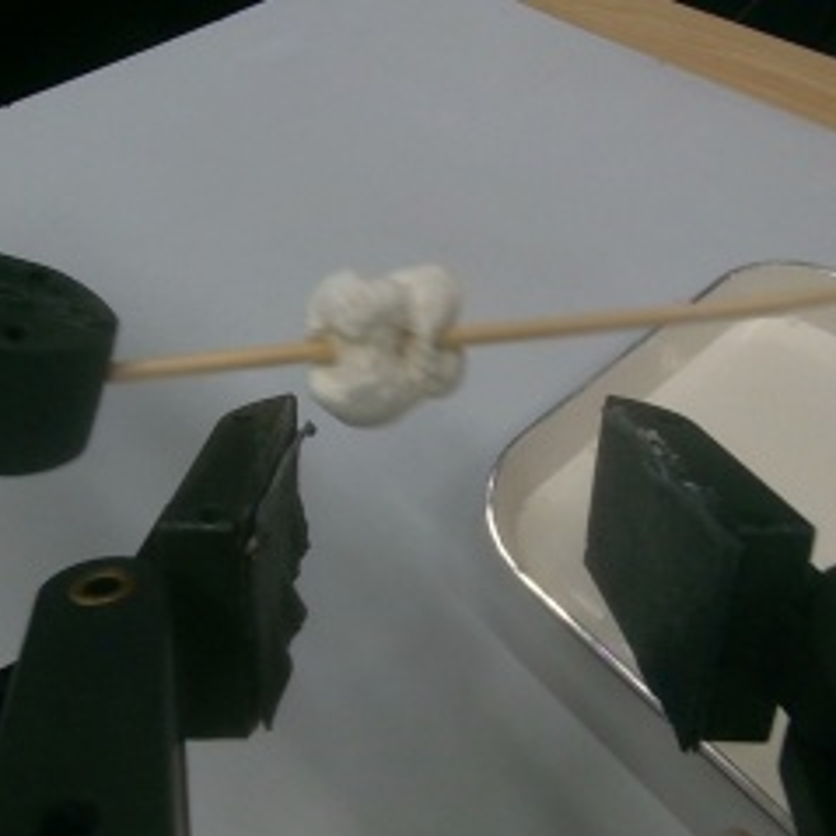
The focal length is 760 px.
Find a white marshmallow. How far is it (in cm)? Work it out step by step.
Position in the image: (383, 316)
Edges: (381, 276), (389, 419)
Apparent span = sqrt((389 - 381)**2 + (419 - 276)**2) = 143 px
Actual span ~ 1.9 cm
Distance = focal length * actual span / apparent span = 760 * 1.9 / 143 = 10.1 cm
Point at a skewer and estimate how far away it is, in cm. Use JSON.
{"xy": [316, 351], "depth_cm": 10.3}
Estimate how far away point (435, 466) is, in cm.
22.3
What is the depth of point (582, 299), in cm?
26.4
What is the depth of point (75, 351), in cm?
9.2
